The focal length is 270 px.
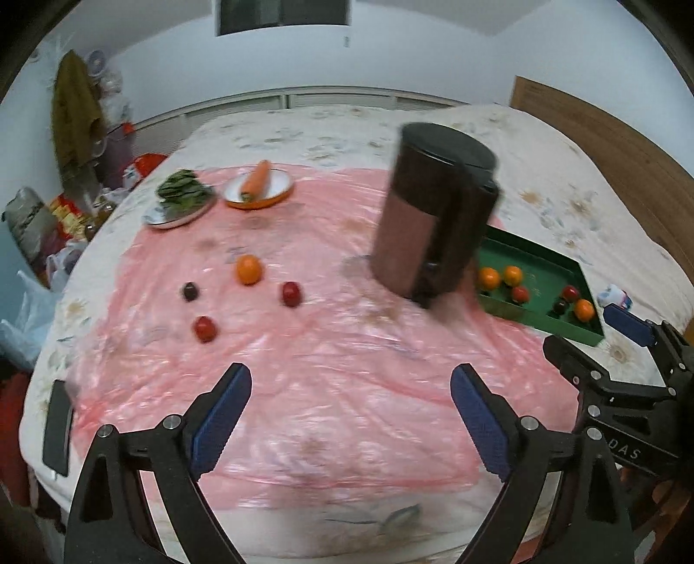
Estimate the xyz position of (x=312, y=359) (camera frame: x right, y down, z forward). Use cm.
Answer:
(-4.2, 7.9, 30.1)

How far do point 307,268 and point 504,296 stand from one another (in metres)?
0.334

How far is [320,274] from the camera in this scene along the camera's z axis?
1.314ft

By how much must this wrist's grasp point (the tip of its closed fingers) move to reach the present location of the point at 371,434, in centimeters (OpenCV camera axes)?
(2.3, 11.0, 11.2)

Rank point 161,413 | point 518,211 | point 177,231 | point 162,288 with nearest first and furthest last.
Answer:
1. point 161,413
2. point 162,288
3. point 177,231
4. point 518,211

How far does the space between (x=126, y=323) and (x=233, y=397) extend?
371mm

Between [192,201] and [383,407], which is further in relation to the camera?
[192,201]

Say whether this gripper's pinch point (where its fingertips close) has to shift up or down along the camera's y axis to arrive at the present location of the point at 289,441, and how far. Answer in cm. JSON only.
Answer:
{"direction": "down", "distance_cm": 11.5}

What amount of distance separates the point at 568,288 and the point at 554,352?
0.412m

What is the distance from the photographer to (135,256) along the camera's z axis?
397 millimetres

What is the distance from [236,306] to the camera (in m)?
0.357

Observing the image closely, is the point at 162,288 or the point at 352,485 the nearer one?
the point at 352,485

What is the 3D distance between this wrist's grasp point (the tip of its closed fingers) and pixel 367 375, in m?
0.172

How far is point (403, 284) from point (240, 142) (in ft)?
2.743

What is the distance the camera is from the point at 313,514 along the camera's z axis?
0.603 ft

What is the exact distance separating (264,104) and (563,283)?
204.4cm

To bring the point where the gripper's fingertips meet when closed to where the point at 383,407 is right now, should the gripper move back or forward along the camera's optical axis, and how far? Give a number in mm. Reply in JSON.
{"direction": "forward", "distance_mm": 133}

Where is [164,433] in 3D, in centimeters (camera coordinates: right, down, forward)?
(-5.8, 4.5, 6.0)

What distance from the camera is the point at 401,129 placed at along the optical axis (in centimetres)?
27.0

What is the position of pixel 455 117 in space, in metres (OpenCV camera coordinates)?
(0.513, -0.839, 1.001)

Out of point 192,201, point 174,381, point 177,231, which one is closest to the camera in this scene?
point 174,381

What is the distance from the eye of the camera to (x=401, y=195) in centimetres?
30.2

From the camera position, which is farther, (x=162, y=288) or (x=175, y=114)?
(x=175, y=114)

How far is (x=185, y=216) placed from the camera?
1.564 feet

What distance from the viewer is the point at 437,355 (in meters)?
0.318

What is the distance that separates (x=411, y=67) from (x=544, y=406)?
214.9cm

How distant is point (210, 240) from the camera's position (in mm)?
437
